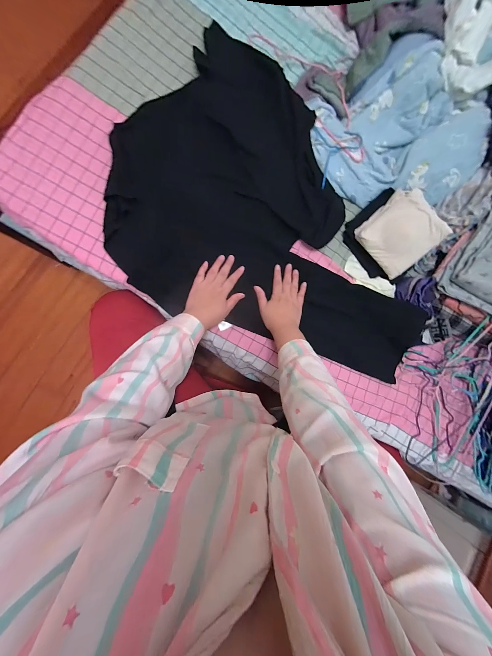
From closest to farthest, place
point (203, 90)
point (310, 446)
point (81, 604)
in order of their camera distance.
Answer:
1. point (81, 604)
2. point (310, 446)
3. point (203, 90)

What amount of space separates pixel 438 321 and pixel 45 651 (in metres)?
0.82

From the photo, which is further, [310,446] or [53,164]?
[53,164]

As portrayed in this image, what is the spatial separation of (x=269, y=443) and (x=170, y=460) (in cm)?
13.0

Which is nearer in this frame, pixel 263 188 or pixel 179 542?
pixel 179 542

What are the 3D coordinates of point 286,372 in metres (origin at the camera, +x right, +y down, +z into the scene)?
(0.075, 0.084, 0.437)

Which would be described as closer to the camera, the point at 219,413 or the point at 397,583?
the point at 397,583

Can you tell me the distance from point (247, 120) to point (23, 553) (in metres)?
0.78

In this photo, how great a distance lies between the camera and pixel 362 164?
0.60 meters

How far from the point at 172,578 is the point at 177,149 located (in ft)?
2.27

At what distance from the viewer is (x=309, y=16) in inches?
24.55

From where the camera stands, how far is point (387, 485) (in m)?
0.27

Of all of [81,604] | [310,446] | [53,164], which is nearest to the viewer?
[81,604]

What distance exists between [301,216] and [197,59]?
17.68 inches

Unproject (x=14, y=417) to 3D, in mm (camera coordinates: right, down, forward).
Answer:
(-915, 357, 930)

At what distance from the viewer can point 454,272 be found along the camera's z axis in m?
0.60

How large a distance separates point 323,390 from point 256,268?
1.111 ft

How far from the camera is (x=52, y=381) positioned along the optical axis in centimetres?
95.4

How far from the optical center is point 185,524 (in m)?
0.19

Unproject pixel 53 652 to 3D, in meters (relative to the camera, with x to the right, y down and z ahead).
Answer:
(-0.102, 0.172, 0.125)

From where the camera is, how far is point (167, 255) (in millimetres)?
535

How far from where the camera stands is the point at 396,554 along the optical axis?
20.7 centimetres

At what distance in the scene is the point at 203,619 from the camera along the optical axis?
14.4 centimetres
